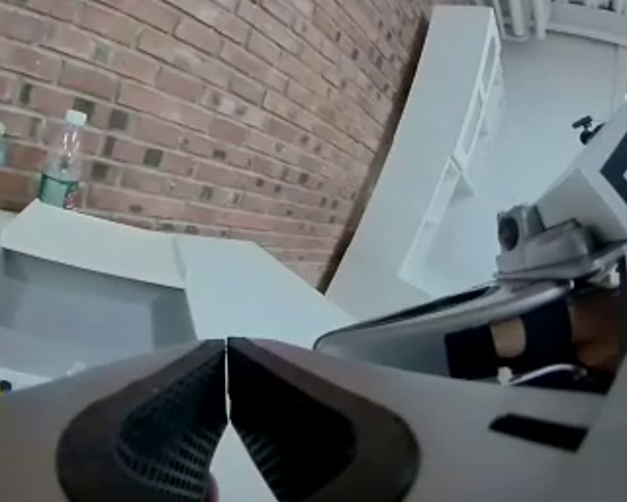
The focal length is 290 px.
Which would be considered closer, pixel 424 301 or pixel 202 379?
pixel 202 379

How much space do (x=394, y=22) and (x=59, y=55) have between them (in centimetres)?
119.6

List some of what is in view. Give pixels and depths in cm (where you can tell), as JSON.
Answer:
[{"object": "clear bottle", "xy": [65, 159]}, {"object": "box", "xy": [77, 301], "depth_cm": 29.8}]

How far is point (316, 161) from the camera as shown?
3.288 feet

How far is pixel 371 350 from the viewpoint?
13.2 cm

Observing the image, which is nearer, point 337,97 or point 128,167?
point 128,167

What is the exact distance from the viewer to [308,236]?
1180 mm

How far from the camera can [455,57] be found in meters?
1.058

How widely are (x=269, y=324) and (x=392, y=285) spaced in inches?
32.52

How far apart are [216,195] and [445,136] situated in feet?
2.982

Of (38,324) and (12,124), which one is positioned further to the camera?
(12,124)

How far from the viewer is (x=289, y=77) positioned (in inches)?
29.17

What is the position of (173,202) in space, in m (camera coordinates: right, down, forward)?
(-0.336, -0.110, 0.657)

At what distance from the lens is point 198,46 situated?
506mm

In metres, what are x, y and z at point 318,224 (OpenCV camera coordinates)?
(0.021, -0.103, 1.192)

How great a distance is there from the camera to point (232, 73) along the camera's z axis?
60.4 centimetres

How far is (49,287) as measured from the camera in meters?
0.282

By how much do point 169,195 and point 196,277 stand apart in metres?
0.242
